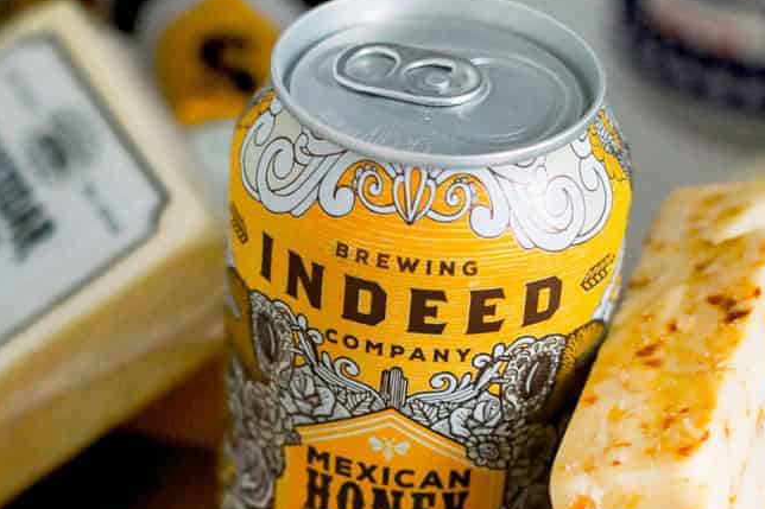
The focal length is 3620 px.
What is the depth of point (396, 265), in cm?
56.6
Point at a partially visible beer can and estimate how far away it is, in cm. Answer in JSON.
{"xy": [413, 341], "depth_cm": 57.5}
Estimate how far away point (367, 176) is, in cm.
56.4
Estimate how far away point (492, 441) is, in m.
0.589
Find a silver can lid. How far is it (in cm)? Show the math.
Position in the image: (435, 74)
Opposite edges: (273, 61), (602, 90)
Apparent size = sqrt((602 - 273)^2 + (90 - 61)^2) = 330 px
Real size ≈ 5.4 cm
Depth = focal length * real size / apparent size = 3620 * 5.4 / 330 = 59.2 cm
